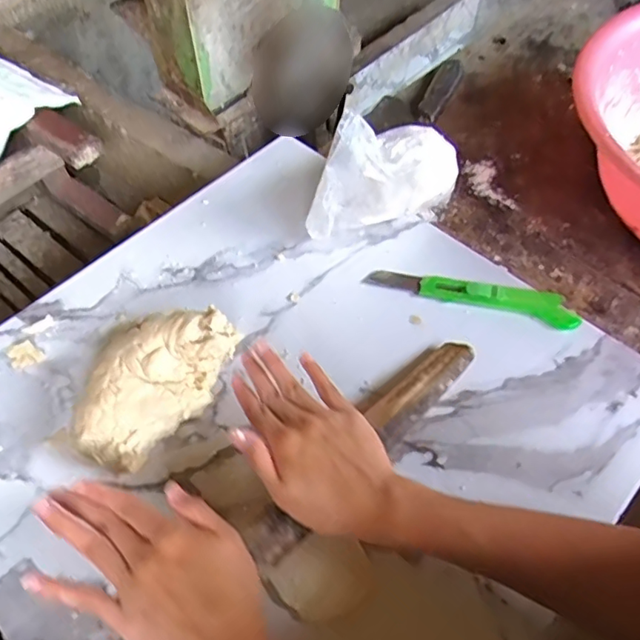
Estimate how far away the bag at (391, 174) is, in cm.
53.4
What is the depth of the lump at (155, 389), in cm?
45.0
